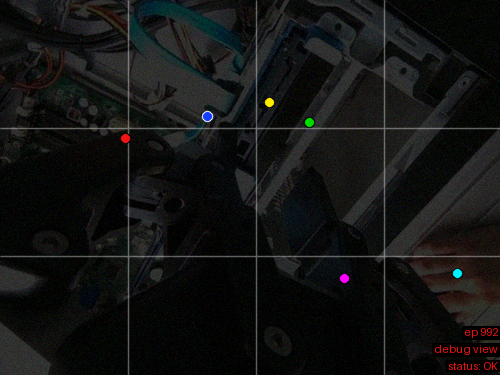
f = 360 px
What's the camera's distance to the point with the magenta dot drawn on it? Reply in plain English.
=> Roughly 9.9 centimeters.
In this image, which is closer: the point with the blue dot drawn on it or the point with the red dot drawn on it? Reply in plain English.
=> The point with the red dot drawn on it is closest.
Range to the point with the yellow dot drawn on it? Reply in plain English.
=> About 17.2 centimeters from the camera.
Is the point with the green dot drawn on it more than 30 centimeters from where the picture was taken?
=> Nope.
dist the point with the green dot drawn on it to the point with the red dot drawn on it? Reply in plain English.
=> Approximately 10.0 centimeters.
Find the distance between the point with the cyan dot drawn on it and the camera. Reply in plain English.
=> About 37.5 centimeters.
